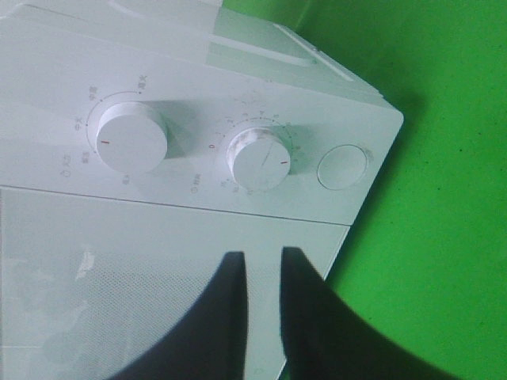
the white dial near x=132, y=130 depth: 208 mm
the white dial near x=132, y=130 width across: 35 mm
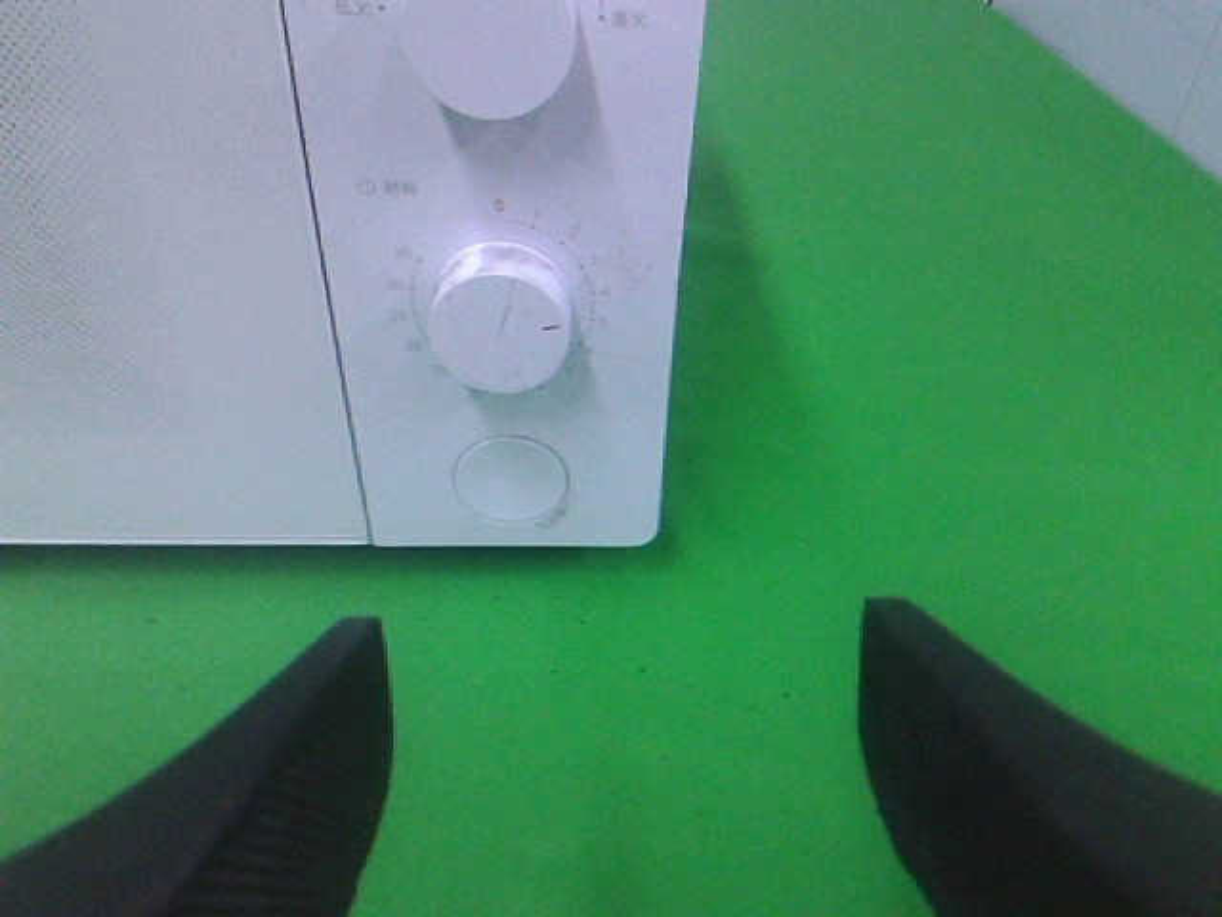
the white dial near x=493, y=58 depth: 202 mm
the button near x=510, y=478 width across: 35 mm
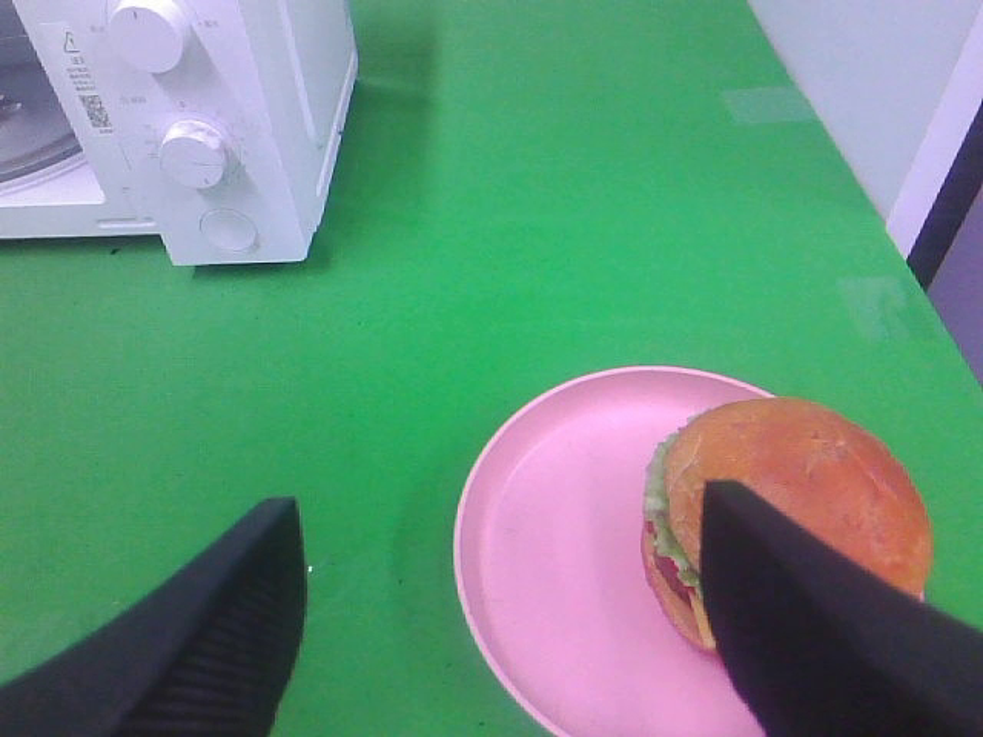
the burger depth: 297 mm
